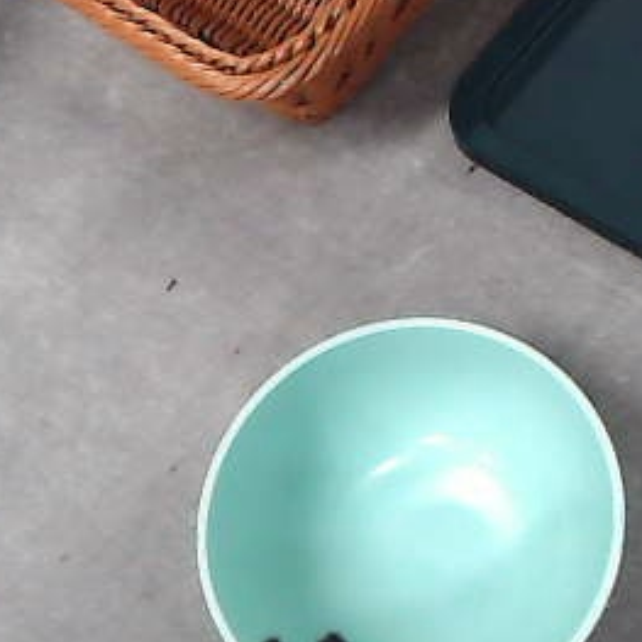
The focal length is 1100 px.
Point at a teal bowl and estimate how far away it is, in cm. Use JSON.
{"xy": [416, 499], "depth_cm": 35.8}
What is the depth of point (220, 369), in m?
0.405
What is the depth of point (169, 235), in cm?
43.7
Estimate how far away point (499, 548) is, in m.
0.343
